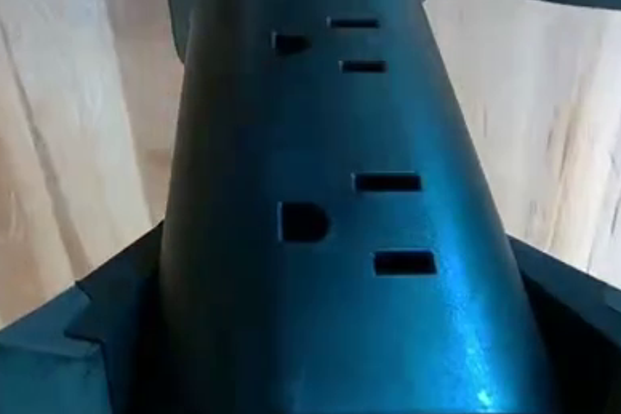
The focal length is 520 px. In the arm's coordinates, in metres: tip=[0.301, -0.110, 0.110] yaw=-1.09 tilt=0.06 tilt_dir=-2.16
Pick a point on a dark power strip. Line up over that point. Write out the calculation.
Dark power strip: at (325, 189)
Spot straight below the gripper: (305, 89)
Offset right in the picture ≈ -0.006 m, after correcting for the viewing angle (in raw pixels, the point is right of the landing spot)
Offset up in the picture ≈ 0.028 m, after correcting for the viewing angle (in raw pixels, the point is below the landing spot)
Picture right, in the arm's axes = (cos(yaw), sin(yaw)) = (cos(-1.09), sin(-1.09)) = (0.462, -0.887)
Picture up, in the arm's axes = (-sin(yaw), cos(yaw)) = (0.887, 0.462)
Move = offset right × picture right + offset up × picture up = -0.006 × (0.462, -0.887) + 0.028 × (0.887, 0.462) = (0.022, 0.018) m
New position = tip + move = (0.301, -0.110) + (0.022, 0.018) = (0.323, -0.092) m
Distance to move = √(0.022² + 0.018²) = 0.028 m
Lined up to begin with (within 0.02 m)? 0.028 ≥ 0.02, so no
